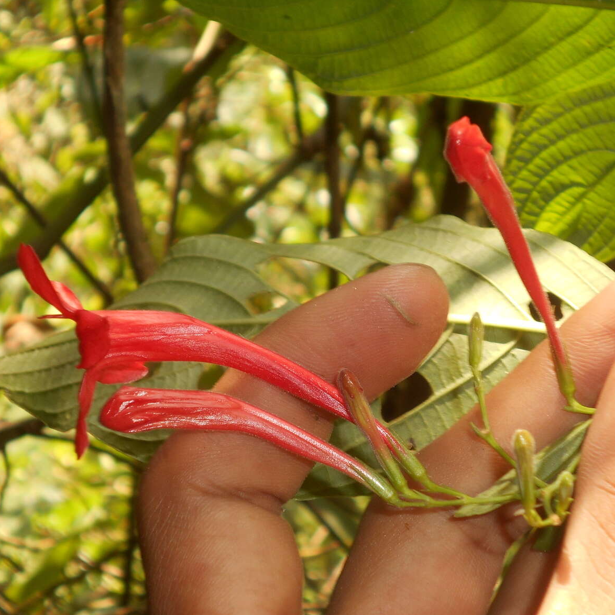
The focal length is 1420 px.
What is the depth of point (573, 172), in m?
0.238
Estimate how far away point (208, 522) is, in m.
0.211
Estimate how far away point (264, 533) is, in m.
0.212
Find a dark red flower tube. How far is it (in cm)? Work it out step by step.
Position in the image: (166, 341)
Opposite edges: (21, 270), (410, 460)
Size in pixels = sqrt((410 - 21)^2 + (460 - 270)^2) = 433 px
True size ≈ 6.4 cm
Distance = focal length * true size / size in pixels = 1420 * 6.4 / 433 = 21.0 cm
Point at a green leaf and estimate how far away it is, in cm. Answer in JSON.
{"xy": [242, 281], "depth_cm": 23.1}
